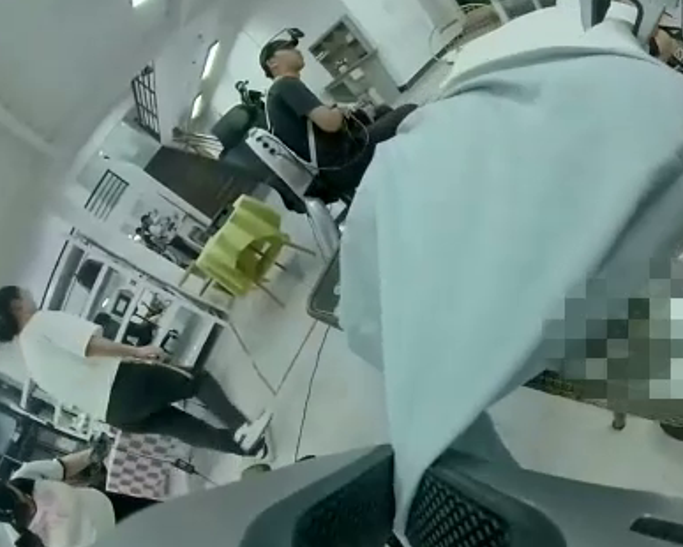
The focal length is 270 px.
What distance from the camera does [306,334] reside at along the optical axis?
1.76 metres

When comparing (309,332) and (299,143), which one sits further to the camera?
(309,332)

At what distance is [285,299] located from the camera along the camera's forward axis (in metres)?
2.23

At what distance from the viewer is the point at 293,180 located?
137.7cm

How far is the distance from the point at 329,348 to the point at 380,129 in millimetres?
1186

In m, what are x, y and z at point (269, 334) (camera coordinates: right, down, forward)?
(-0.592, 0.478, 2.125)

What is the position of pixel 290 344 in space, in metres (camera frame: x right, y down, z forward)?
(-0.364, 0.487, 1.821)

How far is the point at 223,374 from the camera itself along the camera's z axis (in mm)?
2407

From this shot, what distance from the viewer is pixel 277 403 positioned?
1.59 metres

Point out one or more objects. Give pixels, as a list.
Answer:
- cloth (530, 198)

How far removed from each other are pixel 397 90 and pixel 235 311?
3.56 m

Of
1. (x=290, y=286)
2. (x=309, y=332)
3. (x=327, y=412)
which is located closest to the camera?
(x=327, y=412)

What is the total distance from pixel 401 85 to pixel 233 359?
395.2cm

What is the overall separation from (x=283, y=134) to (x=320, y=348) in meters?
1.18

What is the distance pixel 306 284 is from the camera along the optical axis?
2.10 m

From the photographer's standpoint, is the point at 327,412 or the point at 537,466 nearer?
the point at 537,466

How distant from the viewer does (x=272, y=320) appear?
7.220 ft

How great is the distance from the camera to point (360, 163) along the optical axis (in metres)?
1.28
